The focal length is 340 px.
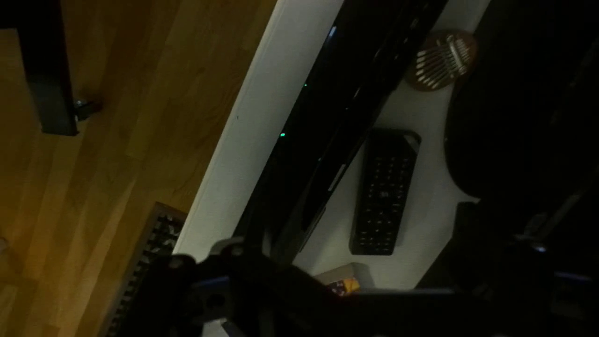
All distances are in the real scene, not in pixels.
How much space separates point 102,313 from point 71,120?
0.797 meters

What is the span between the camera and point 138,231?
111.5 centimetres

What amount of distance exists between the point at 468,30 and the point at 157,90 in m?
0.819

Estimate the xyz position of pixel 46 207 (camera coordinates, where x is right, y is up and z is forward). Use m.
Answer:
(-0.785, -0.112, 1.054)

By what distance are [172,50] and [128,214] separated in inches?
20.97

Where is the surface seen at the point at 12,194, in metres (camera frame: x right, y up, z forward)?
(-0.867, -0.073, 1.029)

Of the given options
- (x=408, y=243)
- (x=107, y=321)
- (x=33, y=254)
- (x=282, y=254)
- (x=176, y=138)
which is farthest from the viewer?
(x=107, y=321)

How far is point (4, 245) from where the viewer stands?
1.097 meters

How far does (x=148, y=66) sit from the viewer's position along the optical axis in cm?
89.9

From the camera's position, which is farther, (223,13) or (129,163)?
(129,163)

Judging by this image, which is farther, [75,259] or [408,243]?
[75,259]

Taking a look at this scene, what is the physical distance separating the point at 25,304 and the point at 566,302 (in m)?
1.582

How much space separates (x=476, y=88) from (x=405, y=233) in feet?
0.632

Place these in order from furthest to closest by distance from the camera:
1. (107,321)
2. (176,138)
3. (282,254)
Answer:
(107,321) → (176,138) → (282,254)

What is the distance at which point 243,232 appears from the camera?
355 mm

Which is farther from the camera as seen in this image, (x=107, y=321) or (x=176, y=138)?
(x=107, y=321)

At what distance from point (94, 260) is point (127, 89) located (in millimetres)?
610

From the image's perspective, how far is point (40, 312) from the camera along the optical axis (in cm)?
122.9

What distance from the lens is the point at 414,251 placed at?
0.452 m

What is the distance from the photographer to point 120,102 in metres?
0.934

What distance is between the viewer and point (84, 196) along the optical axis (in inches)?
41.23

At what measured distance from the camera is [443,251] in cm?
44.5

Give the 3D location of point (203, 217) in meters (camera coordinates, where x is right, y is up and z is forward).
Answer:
(-0.116, -0.055, 0.404)
